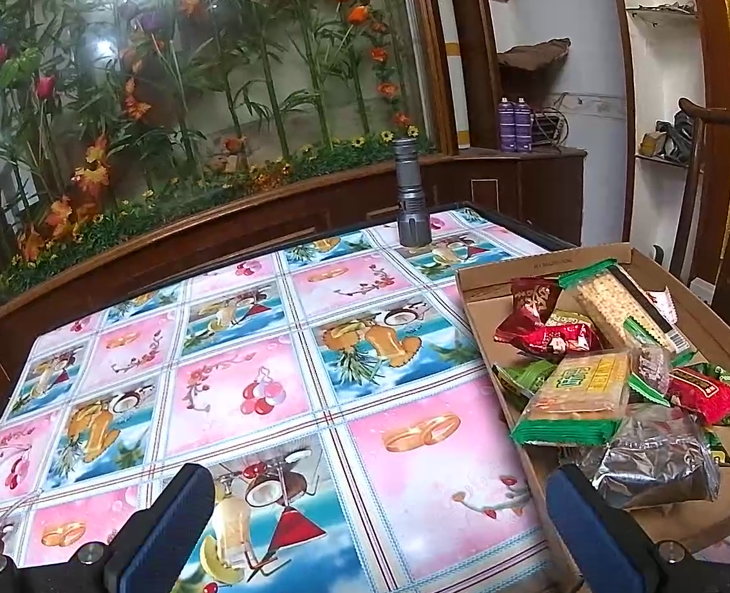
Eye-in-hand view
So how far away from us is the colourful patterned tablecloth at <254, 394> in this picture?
32 centimetres

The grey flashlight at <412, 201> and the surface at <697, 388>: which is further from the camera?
the grey flashlight at <412, 201>

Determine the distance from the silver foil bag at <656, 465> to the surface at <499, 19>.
199 centimetres

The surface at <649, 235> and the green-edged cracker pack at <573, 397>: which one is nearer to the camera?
the green-edged cracker pack at <573, 397>

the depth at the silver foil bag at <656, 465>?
14 centimetres

